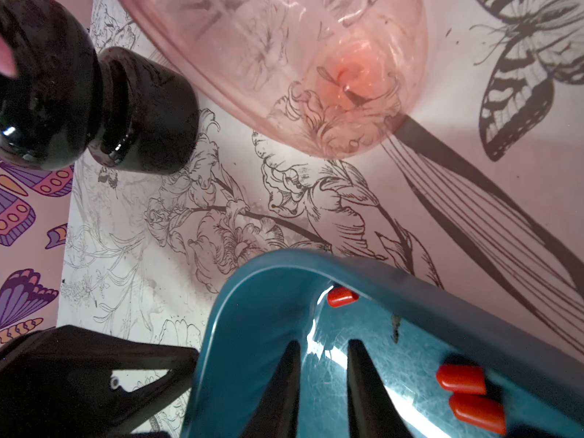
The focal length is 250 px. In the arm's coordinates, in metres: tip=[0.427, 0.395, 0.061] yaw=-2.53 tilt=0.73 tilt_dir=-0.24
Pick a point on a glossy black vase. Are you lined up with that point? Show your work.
Glossy black vase: at (114, 104)
Spot straight below the gripper: (366, 320)
Offset right in the image ≈ -0.165 m
Offset up in the image ≈ 0.128 m
Image right, in the arm's axes = (cos(yaw), sin(yaw)) = (cos(-2.53), sin(-2.53)) = (-0.819, -0.574)
Image up, in the arm's axes = (-sin(yaw), cos(yaw)) = (0.574, -0.819)
Move = offset right × image right + offset up × image up = -0.165 × (-0.819, -0.574) + 0.128 × (0.574, -0.819) = (0.209, -0.010) m
Goal = tip + move = (0.427, 0.395) + (0.209, -0.010) = (0.636, 0.385) m
Distance to move = √(0.209² + (-0.010)²) = 0.209 m
Lined up (within 0.02 m)? 0.209 ≥ 0.02, so no
